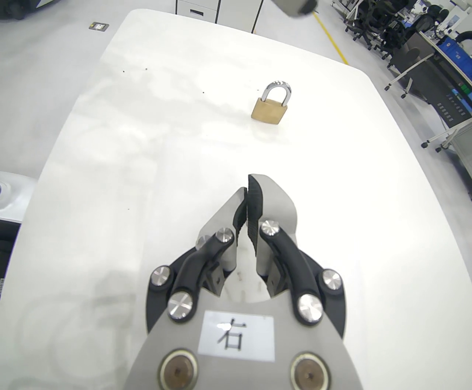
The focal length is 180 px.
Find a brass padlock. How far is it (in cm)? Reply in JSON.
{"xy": [269, 111], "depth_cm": 25.4}
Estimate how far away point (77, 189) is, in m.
0.162
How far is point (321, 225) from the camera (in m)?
0.208
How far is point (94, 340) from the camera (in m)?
0.116
